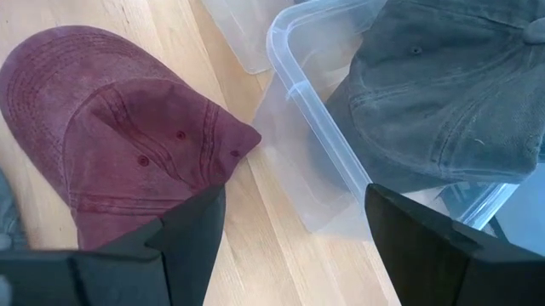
The tool-frame vertical offset from the gripper line to the top button at pixel x=530, y=30 comes out to 0.07 m up.
When the grey hat at pixel x=12, y=234 and the maroon hat at pixel x=129, y=141 are compared by distance to the fingertips, the closer is the maroon hat.
From the lens, the top button at pixel x=530, y=30 is about 0.17 m away.
